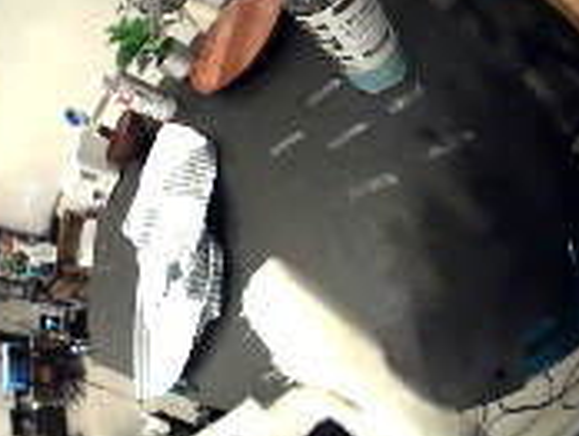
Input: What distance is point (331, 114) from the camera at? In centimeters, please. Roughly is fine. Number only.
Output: 29
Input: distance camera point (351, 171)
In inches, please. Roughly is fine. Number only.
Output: 10
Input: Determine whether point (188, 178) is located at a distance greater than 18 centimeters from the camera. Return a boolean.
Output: true
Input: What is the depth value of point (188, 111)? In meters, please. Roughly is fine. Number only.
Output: 0.52
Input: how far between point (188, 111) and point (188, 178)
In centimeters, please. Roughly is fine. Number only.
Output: 26
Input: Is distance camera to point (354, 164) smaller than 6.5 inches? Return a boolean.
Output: false
